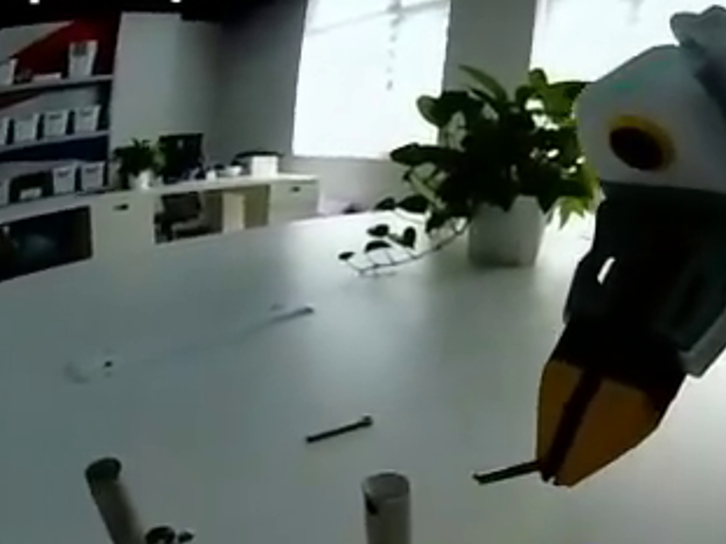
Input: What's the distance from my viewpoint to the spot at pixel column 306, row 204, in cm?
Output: roughly 355.0 centimetres
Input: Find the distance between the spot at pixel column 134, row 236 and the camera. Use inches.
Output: roughly 109.9 inches
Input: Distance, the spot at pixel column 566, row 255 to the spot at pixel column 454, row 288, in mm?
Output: roughly 425 millimetres
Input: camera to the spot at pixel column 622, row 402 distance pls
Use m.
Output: roughly 0.159 metres
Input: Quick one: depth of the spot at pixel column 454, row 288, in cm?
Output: roughly 70.9 centimetres
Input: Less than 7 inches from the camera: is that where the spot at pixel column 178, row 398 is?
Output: no
